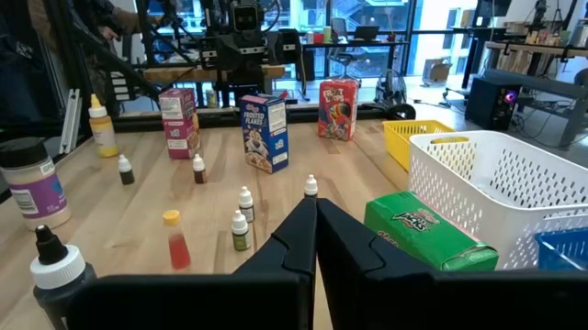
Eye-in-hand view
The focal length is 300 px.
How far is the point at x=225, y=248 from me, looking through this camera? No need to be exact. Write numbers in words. Thirty-four centimetres
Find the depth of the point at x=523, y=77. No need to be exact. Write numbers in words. Two hundred ninety-six centimetres
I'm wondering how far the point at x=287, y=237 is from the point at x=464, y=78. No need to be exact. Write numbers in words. Five hundred six centimetres
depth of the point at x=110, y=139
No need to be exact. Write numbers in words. Fifty-seven centimetres
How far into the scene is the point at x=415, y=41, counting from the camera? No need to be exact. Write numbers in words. Four hundred seventy-nine centimetres
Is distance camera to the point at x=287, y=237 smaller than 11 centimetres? Yes
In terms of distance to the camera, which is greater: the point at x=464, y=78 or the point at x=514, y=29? The point at x=464, y=78
